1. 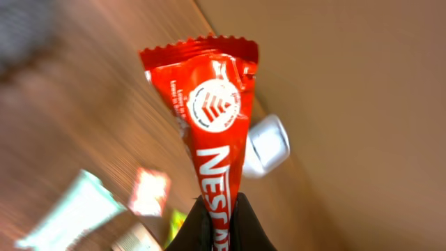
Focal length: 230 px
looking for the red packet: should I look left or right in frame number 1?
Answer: Left.
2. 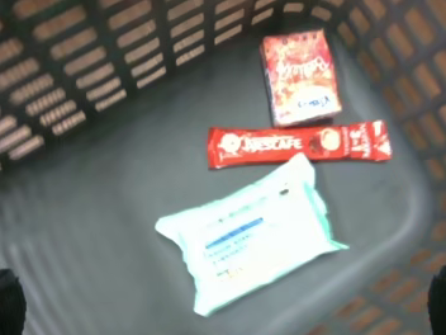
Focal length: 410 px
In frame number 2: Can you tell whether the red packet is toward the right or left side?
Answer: Right.
